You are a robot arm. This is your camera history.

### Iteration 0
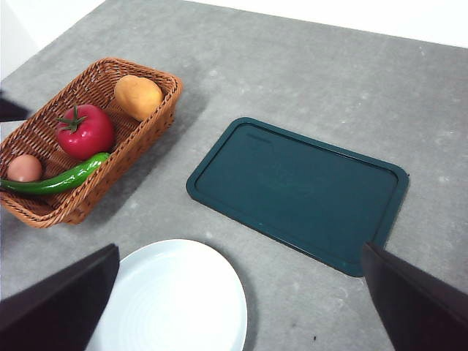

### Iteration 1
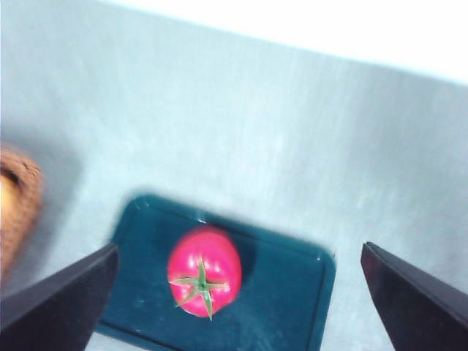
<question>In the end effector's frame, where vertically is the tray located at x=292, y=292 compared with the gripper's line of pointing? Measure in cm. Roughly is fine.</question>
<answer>19cm down.</answer>
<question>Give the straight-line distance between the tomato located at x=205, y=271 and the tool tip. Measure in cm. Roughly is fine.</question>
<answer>21cm.</answer>
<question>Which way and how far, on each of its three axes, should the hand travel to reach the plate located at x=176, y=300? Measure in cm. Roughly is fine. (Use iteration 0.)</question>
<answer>7cm to the left, 20cm down and 20cm forward.</answer>
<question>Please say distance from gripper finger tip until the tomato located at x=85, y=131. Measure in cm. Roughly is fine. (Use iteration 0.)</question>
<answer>43cm.</answer>
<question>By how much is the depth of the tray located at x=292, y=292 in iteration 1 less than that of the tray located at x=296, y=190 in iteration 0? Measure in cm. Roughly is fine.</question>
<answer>6cm.</answer>
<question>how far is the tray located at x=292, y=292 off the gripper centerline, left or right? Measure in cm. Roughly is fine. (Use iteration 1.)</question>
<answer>6cm to the right.</answer>
